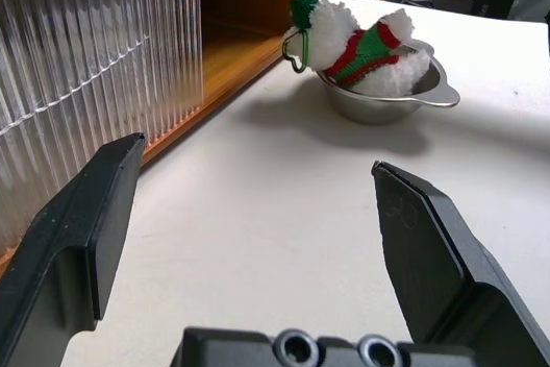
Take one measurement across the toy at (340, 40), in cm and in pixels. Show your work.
True span ≈ 12.5 cm
Edges: (291, 29), (428, 62)
Span in the image = √((428 - 291)² + (62 - 29)²) = 141 px
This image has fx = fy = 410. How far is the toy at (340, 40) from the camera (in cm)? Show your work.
Depth = focal length × true span / span in the image = 410 × 12.5 / 141 = 36.3 cm
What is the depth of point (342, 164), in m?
0.327
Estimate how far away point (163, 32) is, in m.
0.280
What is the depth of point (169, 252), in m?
0.254
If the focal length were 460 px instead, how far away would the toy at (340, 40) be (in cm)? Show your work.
Depth = focal length × true span / span in the image = 460 × 12.5 / 141 = 40.8 cm
